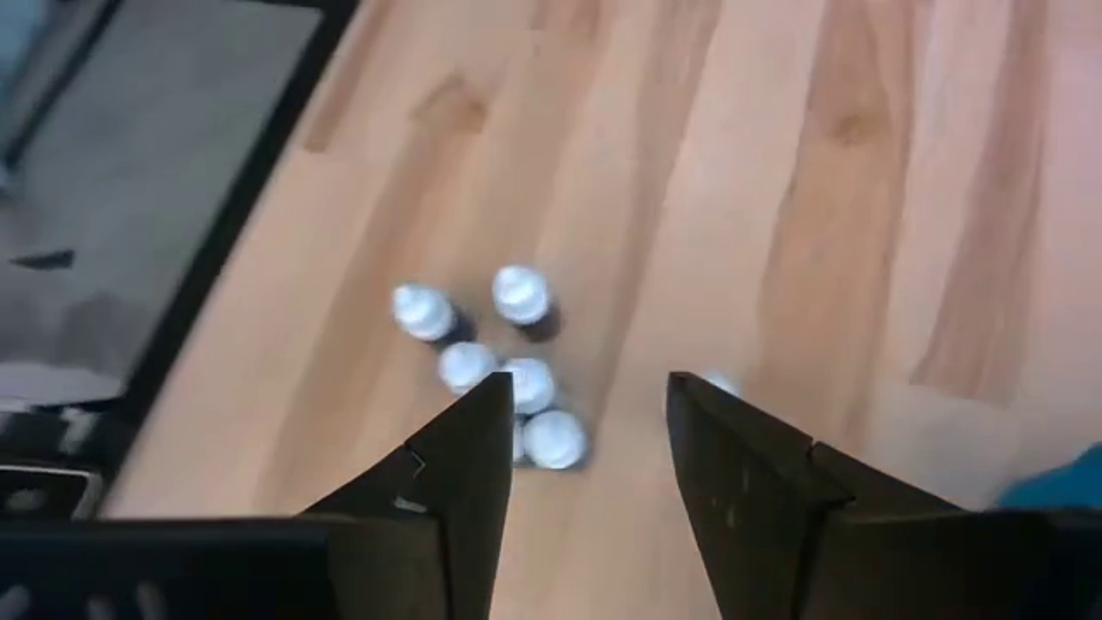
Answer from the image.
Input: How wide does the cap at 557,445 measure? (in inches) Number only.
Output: 0.8
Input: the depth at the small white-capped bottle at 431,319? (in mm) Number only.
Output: 192
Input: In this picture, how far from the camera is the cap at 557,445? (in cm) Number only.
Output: 16.8
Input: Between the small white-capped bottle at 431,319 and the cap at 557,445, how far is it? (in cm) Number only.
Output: 6.1
